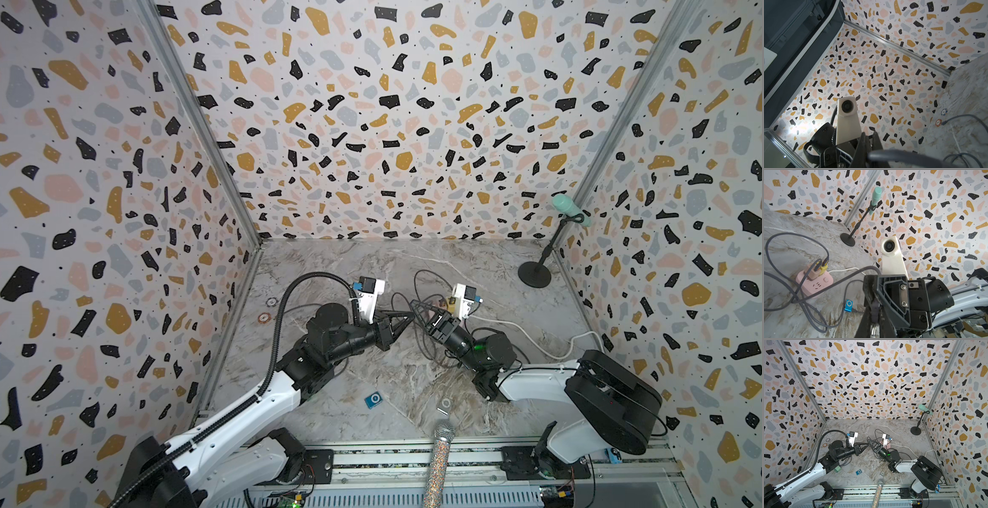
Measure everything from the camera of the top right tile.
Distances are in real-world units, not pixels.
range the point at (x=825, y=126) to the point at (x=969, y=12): 65 cm.
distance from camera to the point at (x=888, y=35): 73 cm.
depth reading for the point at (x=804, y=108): 71 cm.
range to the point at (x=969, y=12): 41 cm.
